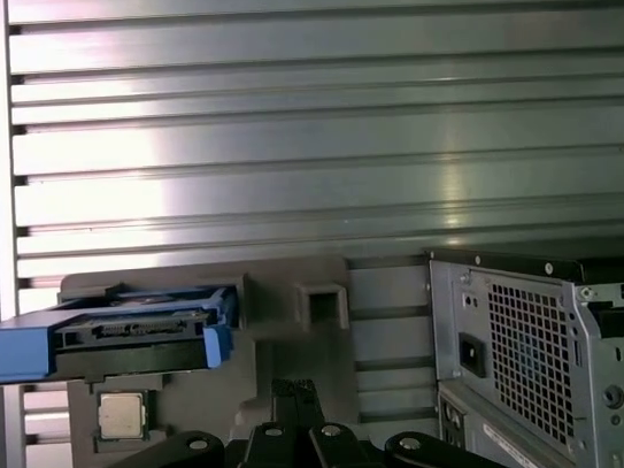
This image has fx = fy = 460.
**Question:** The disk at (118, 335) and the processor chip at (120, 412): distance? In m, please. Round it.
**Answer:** 0.16 meters

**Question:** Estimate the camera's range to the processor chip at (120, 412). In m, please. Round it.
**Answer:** 0.33 meters

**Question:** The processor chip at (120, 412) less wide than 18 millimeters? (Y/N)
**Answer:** N

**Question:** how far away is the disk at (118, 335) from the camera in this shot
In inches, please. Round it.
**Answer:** 8 inches

